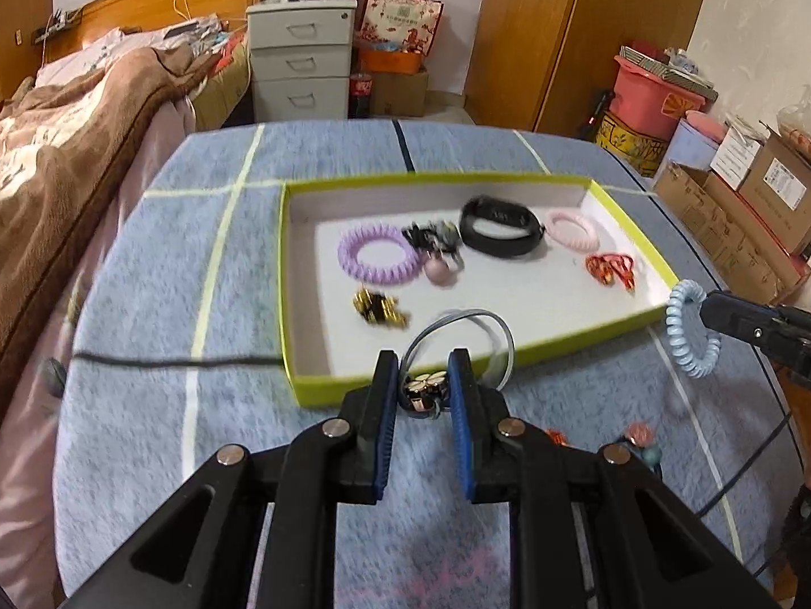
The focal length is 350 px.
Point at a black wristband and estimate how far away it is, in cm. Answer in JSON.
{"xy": [490, 209], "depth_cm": 27.1}
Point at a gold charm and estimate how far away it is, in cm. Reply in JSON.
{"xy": [377, 309], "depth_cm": 19.1}
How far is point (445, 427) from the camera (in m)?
0.164
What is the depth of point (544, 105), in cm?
100.1
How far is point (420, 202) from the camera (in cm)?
26.9
